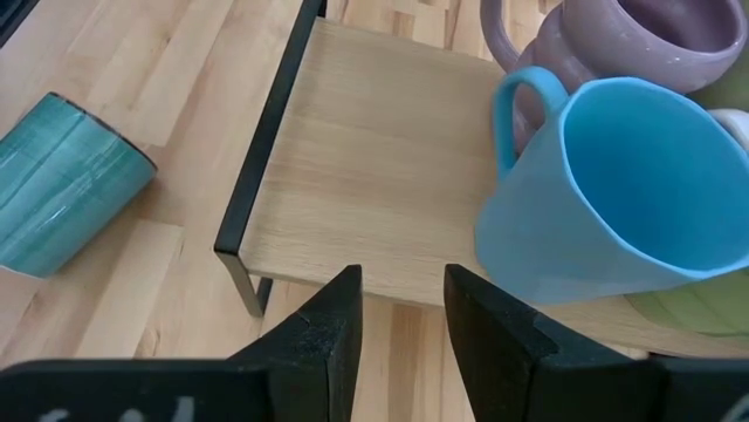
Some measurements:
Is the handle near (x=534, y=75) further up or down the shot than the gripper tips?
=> Up.
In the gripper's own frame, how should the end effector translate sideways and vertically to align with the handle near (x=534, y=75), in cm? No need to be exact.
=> 7cm to the right; 5cm up.
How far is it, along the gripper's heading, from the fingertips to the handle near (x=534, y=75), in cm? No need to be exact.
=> 9cm.
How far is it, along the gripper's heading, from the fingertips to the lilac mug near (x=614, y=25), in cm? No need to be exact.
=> 9cm.
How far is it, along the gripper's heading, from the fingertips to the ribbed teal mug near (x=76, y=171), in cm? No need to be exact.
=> 17cm.
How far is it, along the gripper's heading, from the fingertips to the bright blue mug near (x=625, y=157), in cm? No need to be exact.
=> 9cm.
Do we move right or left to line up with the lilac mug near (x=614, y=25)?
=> Right.
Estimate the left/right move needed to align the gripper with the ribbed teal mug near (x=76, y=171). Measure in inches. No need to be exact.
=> 9in to the left.
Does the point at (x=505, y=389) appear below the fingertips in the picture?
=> Yes.
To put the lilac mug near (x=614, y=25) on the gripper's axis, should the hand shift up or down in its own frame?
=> Up.
